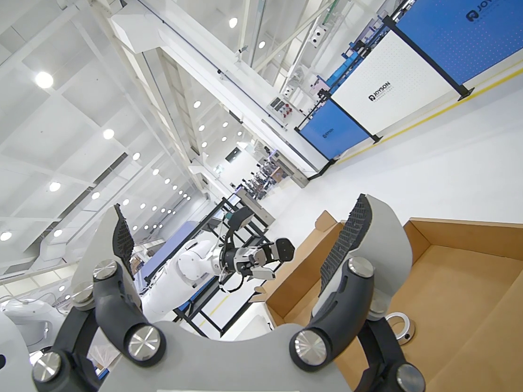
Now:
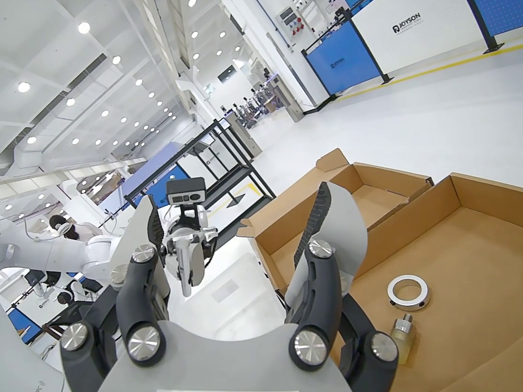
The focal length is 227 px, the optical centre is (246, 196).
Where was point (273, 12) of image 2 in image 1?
[264, 103]
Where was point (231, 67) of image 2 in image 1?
[236, 148]
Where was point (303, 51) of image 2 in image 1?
[296, 128]
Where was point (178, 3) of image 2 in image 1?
[185, 107]
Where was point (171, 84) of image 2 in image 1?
[185, 170]
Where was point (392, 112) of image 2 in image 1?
[388, 166]
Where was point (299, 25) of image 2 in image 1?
[288, 109]
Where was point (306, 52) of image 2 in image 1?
[298, 129]
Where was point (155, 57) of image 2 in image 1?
[170, 150]
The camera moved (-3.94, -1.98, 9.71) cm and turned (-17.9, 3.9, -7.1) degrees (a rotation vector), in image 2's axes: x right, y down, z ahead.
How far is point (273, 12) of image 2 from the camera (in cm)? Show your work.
In image 1: (264, 103)
Lens distortion: too large to triangulate
Depth by eye ≈ 269.3 cm
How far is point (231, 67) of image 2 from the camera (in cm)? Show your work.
In image 1: (236, 148)
Lens distortion: small
With the camera's turn undone = (236, 148) rotated by (17.9, -3.9, 7.1) degrees = (230, 63)
Parallax in y = 63 − 67 = -4 px, too small to triangulate
Depth by eye ≈ 597.2 cm
